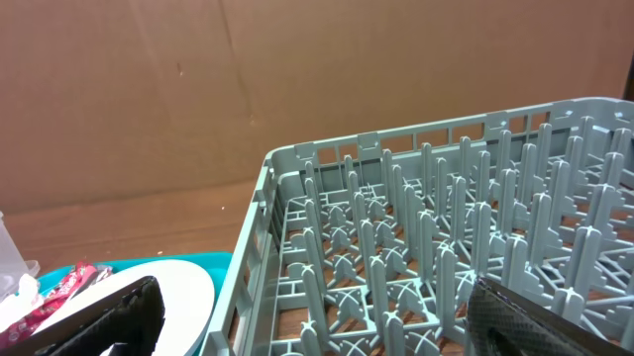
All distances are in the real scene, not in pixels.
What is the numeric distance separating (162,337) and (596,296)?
1.288 feet

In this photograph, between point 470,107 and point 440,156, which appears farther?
point 470,107

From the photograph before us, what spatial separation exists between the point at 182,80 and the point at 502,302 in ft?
1.95

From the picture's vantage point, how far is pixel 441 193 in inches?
15.98

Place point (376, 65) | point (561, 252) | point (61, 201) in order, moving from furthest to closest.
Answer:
point (61, 201), point (376, 65), point (561, 252)

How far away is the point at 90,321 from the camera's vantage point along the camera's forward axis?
6.7 cm

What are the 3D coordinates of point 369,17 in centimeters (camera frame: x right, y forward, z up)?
(8.9, 50.8, 25.4)

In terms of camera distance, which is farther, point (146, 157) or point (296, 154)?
point (146, 157)

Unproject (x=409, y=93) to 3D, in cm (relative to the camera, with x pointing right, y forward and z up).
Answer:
(16.6, 55.8, 14.5)

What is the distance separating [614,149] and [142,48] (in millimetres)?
731

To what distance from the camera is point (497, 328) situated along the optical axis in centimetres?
8.0

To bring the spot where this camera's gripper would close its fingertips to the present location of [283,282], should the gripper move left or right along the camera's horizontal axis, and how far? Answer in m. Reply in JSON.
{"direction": "left", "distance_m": 0.033}

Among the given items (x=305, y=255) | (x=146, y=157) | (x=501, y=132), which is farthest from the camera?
(x=146, y=157)

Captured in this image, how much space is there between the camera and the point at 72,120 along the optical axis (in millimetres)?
606

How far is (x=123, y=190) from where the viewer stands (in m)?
0.67

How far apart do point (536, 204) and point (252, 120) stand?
0.46 metres

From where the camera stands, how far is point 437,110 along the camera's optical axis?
56.8 centimetres

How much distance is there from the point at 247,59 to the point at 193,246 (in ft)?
1.04

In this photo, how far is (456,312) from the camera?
0.28m

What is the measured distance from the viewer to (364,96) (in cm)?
56.3

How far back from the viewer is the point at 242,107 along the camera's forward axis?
582 mm

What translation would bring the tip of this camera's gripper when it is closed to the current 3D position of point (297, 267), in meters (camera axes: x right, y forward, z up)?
(-0.018, 0.258, -0.065)

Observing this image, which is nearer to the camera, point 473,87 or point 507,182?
point 507,182

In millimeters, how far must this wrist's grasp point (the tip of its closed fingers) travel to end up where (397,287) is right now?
232

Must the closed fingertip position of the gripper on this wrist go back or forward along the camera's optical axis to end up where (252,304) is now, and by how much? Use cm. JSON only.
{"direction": "forward", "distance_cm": 16.3}

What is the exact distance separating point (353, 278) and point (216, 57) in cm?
42.6

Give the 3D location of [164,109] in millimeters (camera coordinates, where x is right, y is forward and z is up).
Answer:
(-274, 588, 124)
